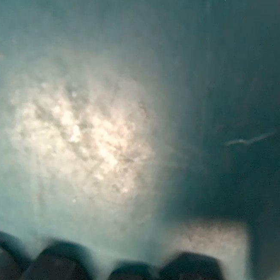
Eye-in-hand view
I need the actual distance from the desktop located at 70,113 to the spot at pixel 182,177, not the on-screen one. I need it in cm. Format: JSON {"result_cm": 3.6}
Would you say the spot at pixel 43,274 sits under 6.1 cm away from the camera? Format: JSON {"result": false}
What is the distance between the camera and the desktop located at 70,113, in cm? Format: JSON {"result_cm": 8.6}
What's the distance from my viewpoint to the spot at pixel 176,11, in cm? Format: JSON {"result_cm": 7.1}
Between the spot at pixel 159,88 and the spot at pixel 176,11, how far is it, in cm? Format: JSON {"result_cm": 1.8}
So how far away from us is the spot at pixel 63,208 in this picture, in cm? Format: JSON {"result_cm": 9.8}
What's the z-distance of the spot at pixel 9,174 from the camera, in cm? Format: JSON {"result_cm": 9.7}
